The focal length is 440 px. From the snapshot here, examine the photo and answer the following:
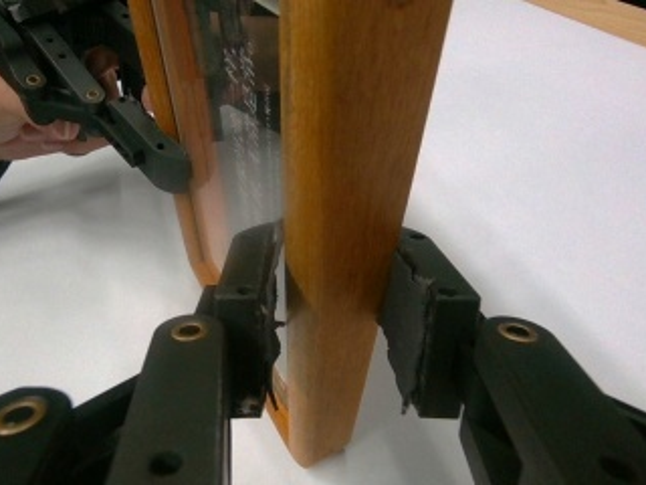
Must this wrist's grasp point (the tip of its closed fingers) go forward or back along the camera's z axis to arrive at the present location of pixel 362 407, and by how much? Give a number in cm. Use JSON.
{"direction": "forward", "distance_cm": 6.7}

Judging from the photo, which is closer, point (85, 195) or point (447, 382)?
point (447, 382)

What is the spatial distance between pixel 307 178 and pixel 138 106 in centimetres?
12.6

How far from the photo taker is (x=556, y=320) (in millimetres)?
197

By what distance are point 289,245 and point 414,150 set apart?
0.091 feet

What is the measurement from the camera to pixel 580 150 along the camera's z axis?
27.1cm

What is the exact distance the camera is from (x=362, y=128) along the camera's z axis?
68 mm

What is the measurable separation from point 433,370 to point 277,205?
42mm

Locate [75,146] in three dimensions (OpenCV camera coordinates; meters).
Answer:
(-0.142, -0.055, 0.240)

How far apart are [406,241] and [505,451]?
0.043 meters

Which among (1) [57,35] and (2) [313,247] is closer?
(2) [313,247]

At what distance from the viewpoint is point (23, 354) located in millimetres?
215

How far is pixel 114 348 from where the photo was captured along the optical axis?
212 mm

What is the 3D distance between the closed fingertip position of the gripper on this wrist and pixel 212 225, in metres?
0.074

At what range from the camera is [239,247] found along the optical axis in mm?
89

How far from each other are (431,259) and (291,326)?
0.105 ft

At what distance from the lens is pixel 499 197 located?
25.3cm

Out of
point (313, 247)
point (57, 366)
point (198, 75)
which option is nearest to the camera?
point (313, 247)

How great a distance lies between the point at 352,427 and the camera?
0.147 m

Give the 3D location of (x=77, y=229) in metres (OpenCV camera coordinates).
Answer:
(-0.164, -0.009, 0.278)

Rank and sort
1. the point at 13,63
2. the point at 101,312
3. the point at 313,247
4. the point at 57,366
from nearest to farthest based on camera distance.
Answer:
the point at 313,247 < the point at 13,63 < the point at 57,366 < the point at 101,312

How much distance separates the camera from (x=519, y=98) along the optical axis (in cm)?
31.7

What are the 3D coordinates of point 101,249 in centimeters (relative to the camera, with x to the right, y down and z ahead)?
(-13.8, 0.4, 26.2)

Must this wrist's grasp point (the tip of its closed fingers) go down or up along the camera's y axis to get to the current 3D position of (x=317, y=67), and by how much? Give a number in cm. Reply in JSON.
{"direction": "up", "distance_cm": 3.1}

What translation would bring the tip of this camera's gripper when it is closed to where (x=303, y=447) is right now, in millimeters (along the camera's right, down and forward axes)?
(-5, 58, 24)

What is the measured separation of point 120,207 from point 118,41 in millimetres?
122
